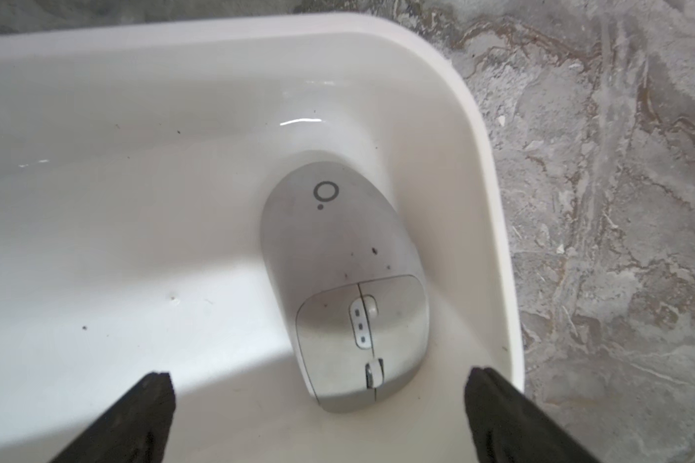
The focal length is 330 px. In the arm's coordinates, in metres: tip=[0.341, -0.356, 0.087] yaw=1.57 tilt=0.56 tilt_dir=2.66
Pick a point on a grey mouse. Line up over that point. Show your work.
Grey mouse: at (346, 281)
Going straight down, the gripper lands at: (296, 338)
Gap right in the picture ≈ 0.019 m
Gap up in the picture ≈ 0.020 m
Picture right, in the arm's axes = (cos(yaw), sin(yaw)) = (cos(1.57), sin(1.57)) = (0.001, 1.000)
Picture up, in the arm's axes = (-sin(yaw), cos(yaw)) = (-1.000, 0.001)
Move = gap right × picture right + gap up × picture up = 0.019 × (0.001, 1.000) + 0.020 × (-1.000, 0.001) = (-0.020, 0.019) m
Goal = tip + move = (0.341, -0.356) + (-0.020, 0.019) = (0.321, -0.337) m
Length of the move = √((-0.020)² + 0.019²) = 0.028 m
Lined up already (within 0.02 m)? 0.028 ≥ 0.02, so no
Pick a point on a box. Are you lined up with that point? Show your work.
Box: at (485, 157)
Going straight down, the gripper lands at: (296, 338)
Gap right in the picture ≈ 0.056 m
Gap up in the picture ≈ 0.062 m
Picture right, in the arm's axes = (cos(yaw), sin(yaw)) = (cos(1.57), sin(1.57)) = (0.001, 1.000)
Picture up, in the arm's axes = (-sin(yaw), cos(yaw)) = (-1.000, 0.001)
Move = gap right × picture right + gap up × picture up = 0.056 × (0.001, 1.000) + 0.062 × (-1.000, 0.001) = (-0.062, 0.056) m
Goal = tip + move = (0.341, -0.356) + (-0.062, 0.056) = (0.279, -0.300) m
Length of the move = √((-0.062)² + 0.056²) = 0.084 m
Lined up (within 0.02 m)? 0.084 ≥ 0.02, so no
